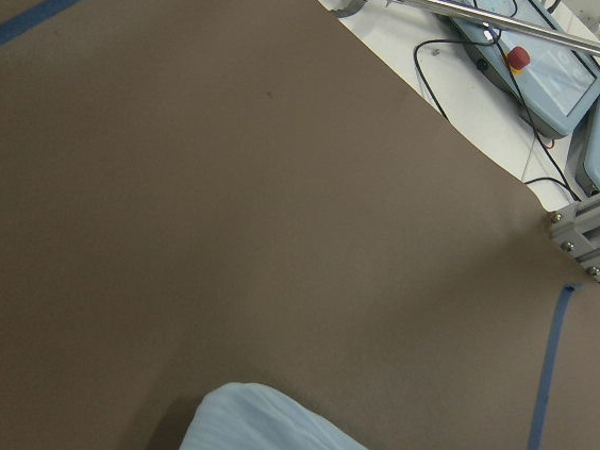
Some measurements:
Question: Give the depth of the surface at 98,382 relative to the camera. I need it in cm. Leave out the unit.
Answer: 21.6

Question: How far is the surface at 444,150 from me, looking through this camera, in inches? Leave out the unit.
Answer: 15.7

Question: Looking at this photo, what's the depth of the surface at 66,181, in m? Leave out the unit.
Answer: 0.246

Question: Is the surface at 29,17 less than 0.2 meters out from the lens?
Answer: no

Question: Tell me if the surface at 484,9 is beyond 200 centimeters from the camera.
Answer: no

